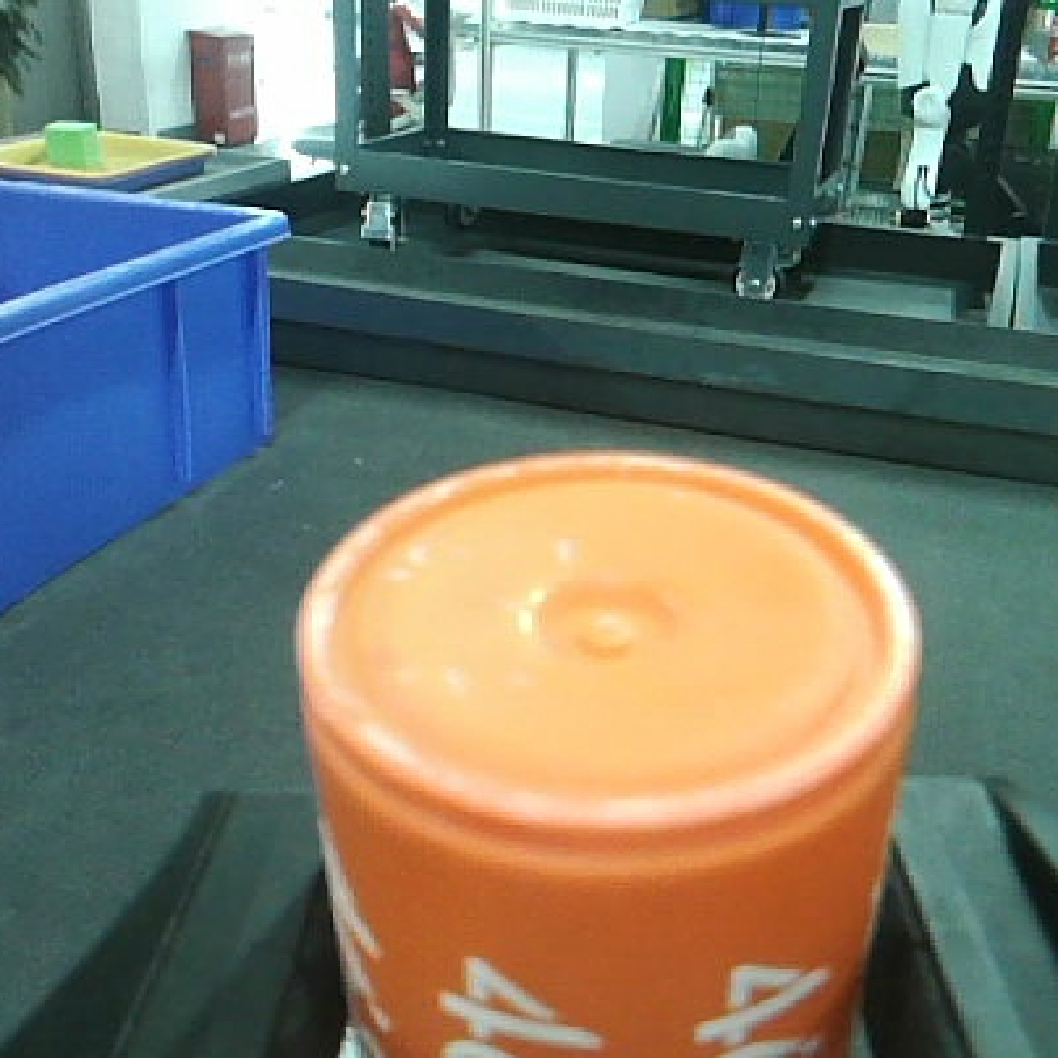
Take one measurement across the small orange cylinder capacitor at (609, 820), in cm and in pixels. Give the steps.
True size ~ 4.1 cm
Opposite edges: (318, 820), (894, 820)
Size in the image = 894 - 318 = 576 px
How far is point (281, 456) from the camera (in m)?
0.97
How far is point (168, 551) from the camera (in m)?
0.82
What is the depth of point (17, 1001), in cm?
48.8
